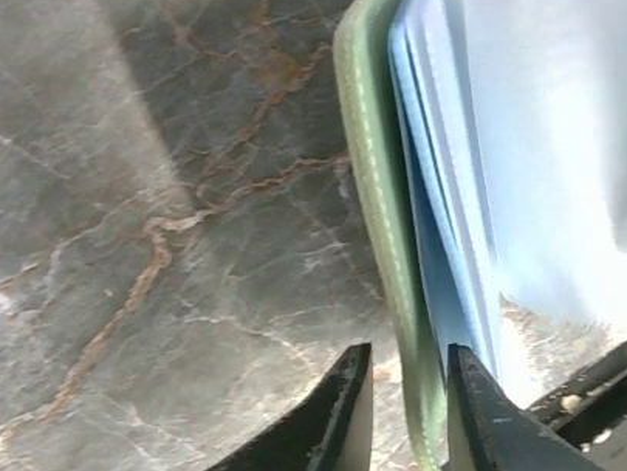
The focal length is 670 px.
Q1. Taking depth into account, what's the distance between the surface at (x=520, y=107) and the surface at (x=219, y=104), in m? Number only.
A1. 0.068

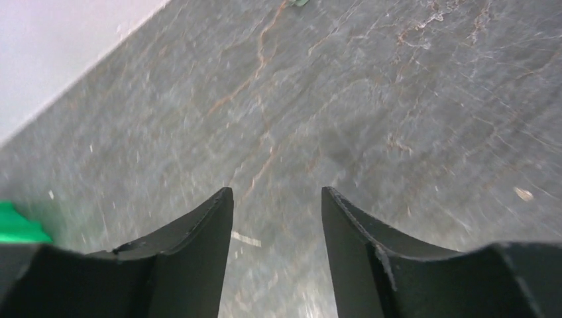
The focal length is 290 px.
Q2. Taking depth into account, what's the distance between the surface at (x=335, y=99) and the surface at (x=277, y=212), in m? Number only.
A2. 0.115

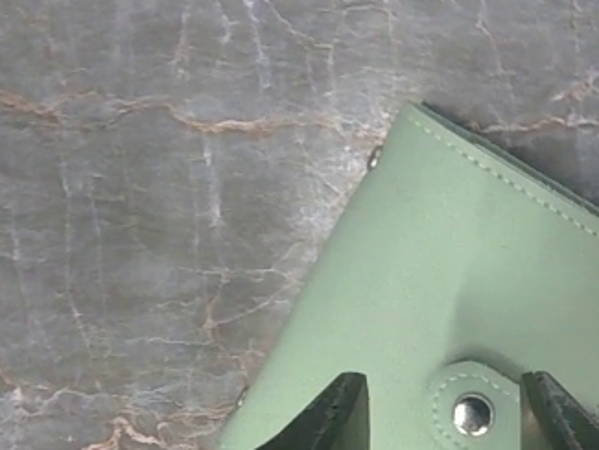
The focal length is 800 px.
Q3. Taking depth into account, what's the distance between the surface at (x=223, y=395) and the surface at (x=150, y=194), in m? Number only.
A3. 0.058

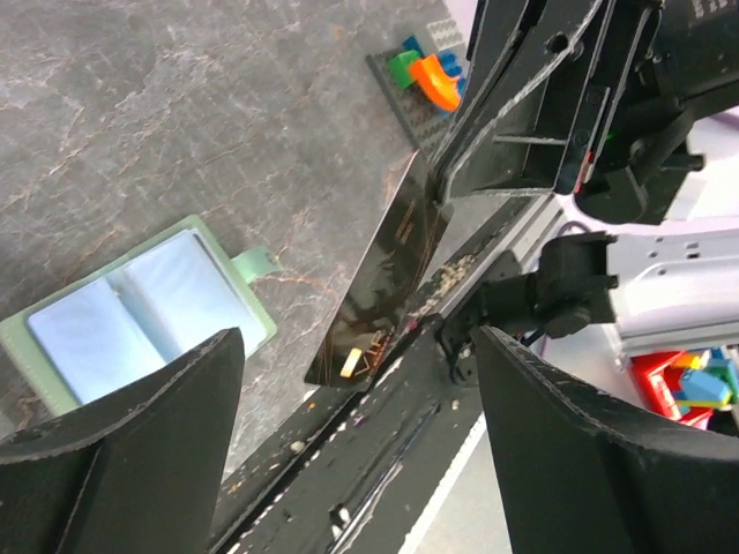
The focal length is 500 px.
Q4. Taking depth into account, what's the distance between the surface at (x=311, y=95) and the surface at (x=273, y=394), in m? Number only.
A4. 0.274

